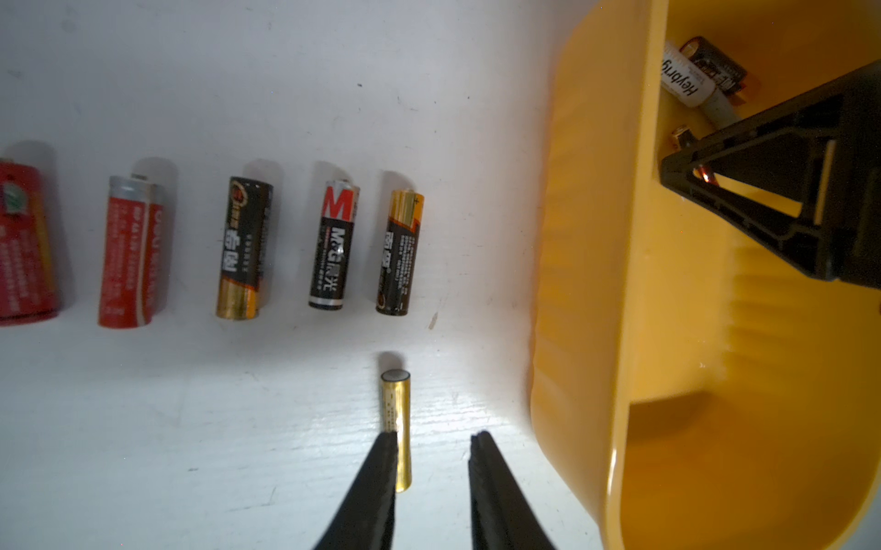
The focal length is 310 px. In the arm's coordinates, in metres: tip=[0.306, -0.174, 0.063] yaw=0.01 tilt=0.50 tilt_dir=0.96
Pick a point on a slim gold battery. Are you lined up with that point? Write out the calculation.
Slim gold battery: pixel (395, 409)
Where the gripper would land: (409, 389)
Gap right in the image ~ -0.006 m
Gap up in the image ~ -0.007 m
Image right, in the arm's axes = (cos(yaw), sin(yaw)) = (cos(0.01), sin(0.01)) = (1.000, 0.010)
Image up, in the arm's axes = (-sin(yaw), cos(yaw)) = (-0.010, 1.000)
Move = gap right * image right + gap up * image up = -0.006 * (1.000, 0.010) + (-0.007) * (-0.010, 1.000) = (-0.006, -0.007) m
New position = tip + move = (0.306, -0.174) + (-0.006, -0.007) = (0.300, -0.181) m
Length of the move = sqrt((-0.006)**2 + (-0.007)**2) = 0.009 m
Lined up (within 0.02 m)? 0.009 < 0.02, so yes
